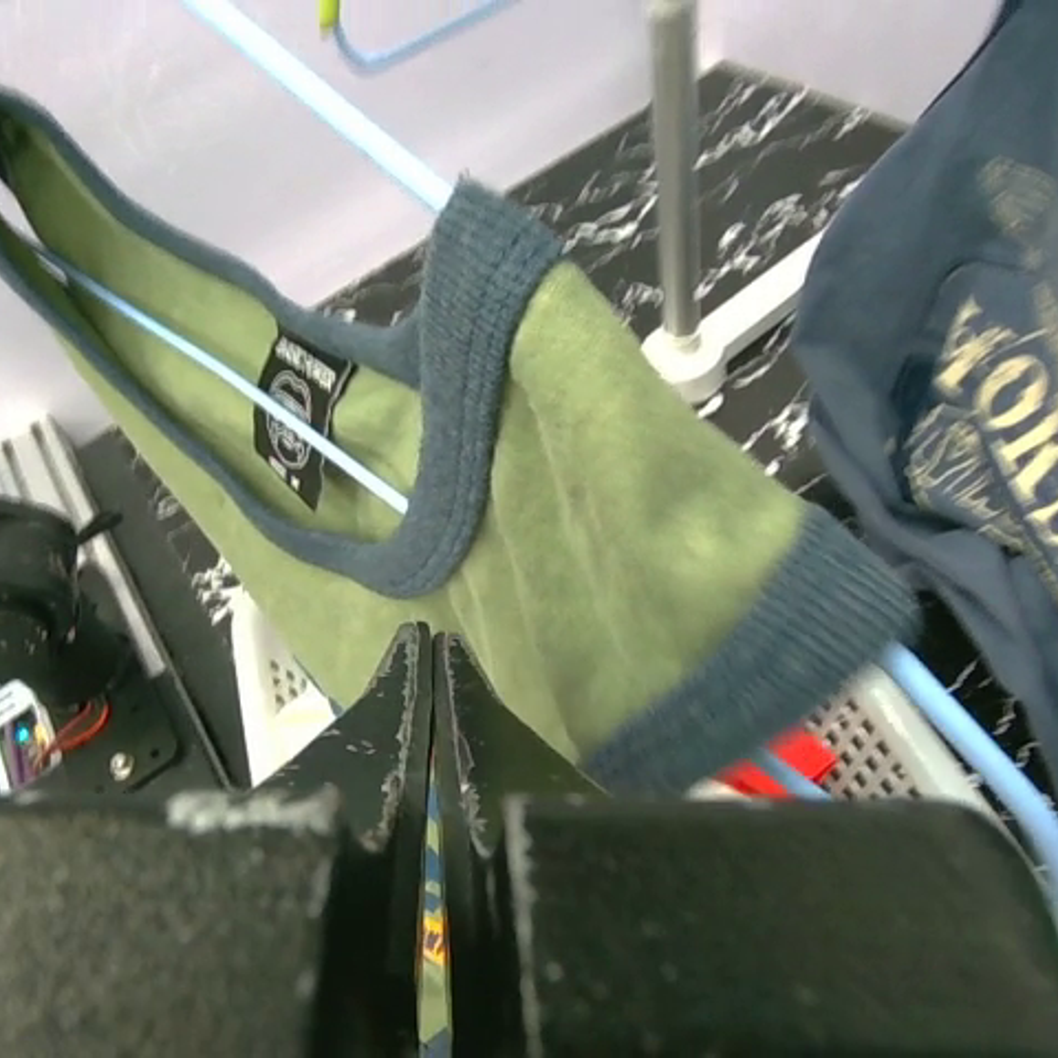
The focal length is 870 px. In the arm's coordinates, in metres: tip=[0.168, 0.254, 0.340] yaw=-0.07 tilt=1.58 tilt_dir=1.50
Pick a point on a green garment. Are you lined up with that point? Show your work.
Green garment: at (646, 596)
Where the gripper would land if lowered vertically: (624, 1033)
Offset right in the picture ≈ 0.036 m
Offset up in the picture ≈ -0.019 m (measured in the arm's xy plane; from this camera angle, the point appears above the landing spot)
Picture right, in the arm's axes = (cos(yaw), sin(yaw)) = (cos(-0.07), sin(-0.07)) = (0.998, -0.070)
Picture up, in the arm's axes = (-sin(yaw), cos(yaw)) = (0.070, 0.998)
Move = offset right × picture right + offset up × picture up = 0.036 × (0.998, -0.070) + (-0.019) × (0.070, 0.998) = (0.035, -0.021) m
Target = tip + move = (0.168, 0.254) + (0.035, -0.021) = (0.203, 0.233) m
Distance to move = √(0.035² + (-0.021)²) = 0.041 m
Lined up (within 0.02 m)? 0.041 ≥ 0.02, so no
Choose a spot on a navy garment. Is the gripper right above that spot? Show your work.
Navy garment: at (970, 318)
Where the gripper would land if lowered vertically: (624, 1033)
Offset right in the picture ≈ 0.225 m
Offset up in the picture ≈ 0.281 m
Picture right, in the arm's axes = (cos(yaw), sin(yaw)) = (cos(-0.07), sin(-0.07)) = (0.998, -0.070)
Picture up, in the arm's axes = (-sin(yaw), cos(yaw)) = (0.070, 0.998)
Move = offset right × picture right + offset up × picture up = 0.225 × (0.998, -0.070) + 0.281 × (0.070, 0.998) = (0.244, 0.265) m
Target = tip + move = (0.168, 0.254) + (0.244, 0.265) = (0.412, 0.519) m
Distance to move = √(0.244² + 0.265²) = 0.360 m
Lined up (within 0.02 m)? 0.360 ≥ 0.02, so no
